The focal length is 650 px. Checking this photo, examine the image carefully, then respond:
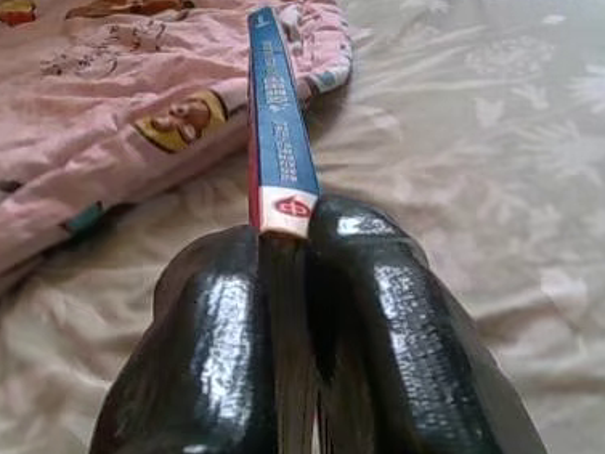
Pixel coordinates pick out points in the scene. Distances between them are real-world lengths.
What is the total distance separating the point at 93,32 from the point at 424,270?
31.31 inches

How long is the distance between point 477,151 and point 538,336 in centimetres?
18.7

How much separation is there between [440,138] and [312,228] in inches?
17.57

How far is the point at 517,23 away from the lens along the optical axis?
0.659 metres

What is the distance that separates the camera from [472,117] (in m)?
0.529

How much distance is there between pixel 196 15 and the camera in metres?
0.790

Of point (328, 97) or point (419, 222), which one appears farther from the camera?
point (328, 97)

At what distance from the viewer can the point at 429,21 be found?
0.695m

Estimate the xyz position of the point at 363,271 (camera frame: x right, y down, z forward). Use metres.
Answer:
(0.007, 0.005, 0.071)

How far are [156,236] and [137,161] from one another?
0.187 feet

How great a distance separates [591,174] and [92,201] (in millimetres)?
346

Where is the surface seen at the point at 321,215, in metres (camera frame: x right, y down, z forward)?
(0.002, -0.001, 0.085)

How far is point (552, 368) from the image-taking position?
0.324m

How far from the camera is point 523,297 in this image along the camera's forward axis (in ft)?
1.198

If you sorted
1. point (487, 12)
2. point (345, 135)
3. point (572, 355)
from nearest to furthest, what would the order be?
point (572, 355) → point (345, 135) → point (487, 12)

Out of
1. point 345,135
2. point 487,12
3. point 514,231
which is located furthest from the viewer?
point 487,12

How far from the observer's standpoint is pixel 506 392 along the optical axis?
6.2 centimetres

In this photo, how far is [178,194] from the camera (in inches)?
19.42

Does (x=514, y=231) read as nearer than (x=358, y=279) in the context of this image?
No

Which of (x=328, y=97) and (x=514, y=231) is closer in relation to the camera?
(x=514, y=231)

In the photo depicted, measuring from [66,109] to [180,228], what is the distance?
239mm

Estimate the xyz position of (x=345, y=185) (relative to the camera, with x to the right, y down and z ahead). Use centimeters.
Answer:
(3.2, -3.1, 47.8)

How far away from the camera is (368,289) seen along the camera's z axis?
6.8 cm
